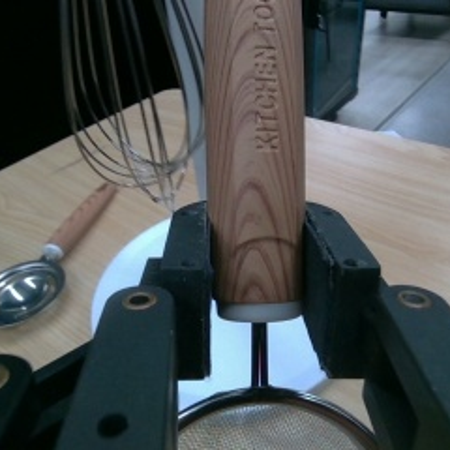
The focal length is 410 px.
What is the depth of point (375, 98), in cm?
219.3
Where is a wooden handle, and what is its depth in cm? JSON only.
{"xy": [254, 27], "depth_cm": 9.2}
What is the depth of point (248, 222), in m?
0.09
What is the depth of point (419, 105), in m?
2.06
